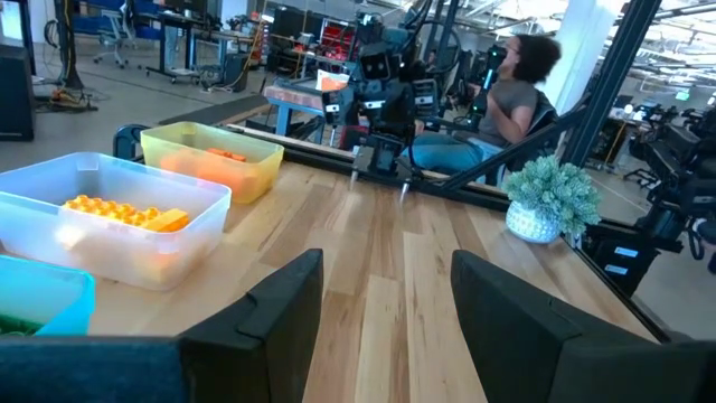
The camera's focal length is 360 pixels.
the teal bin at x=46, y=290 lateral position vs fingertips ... Left: 8.7 inches
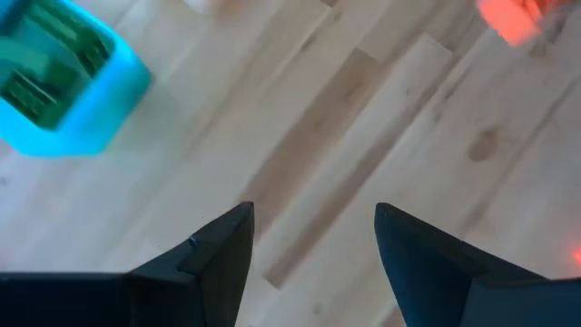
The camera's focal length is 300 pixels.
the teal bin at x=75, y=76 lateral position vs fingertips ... Left: 9.5 inches
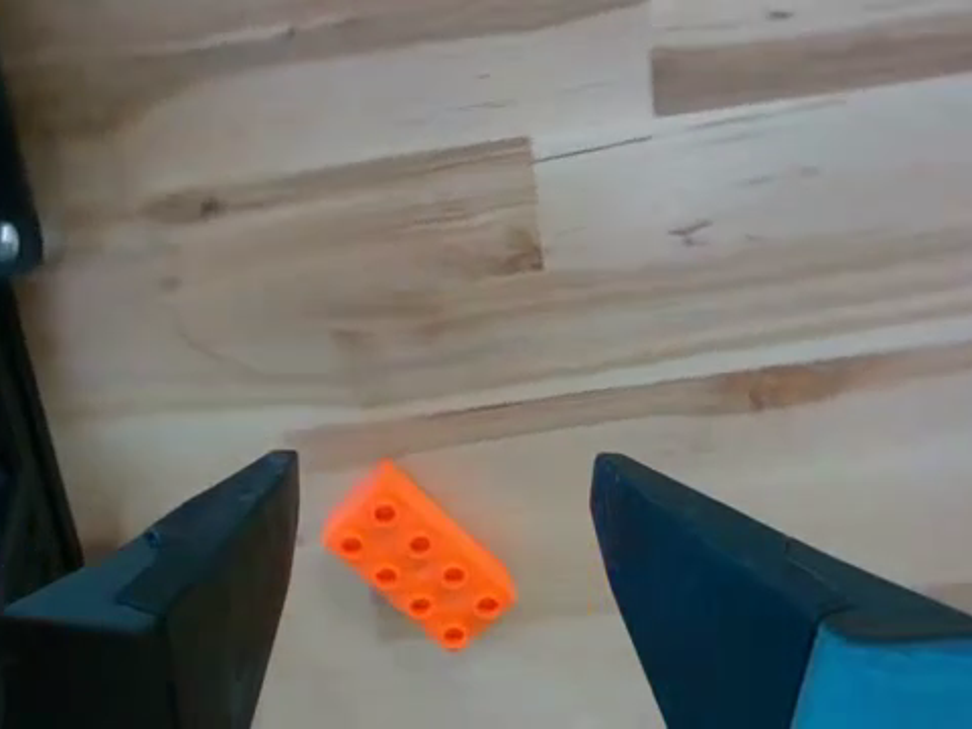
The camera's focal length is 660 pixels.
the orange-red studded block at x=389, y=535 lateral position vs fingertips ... Left: 0.5 inches
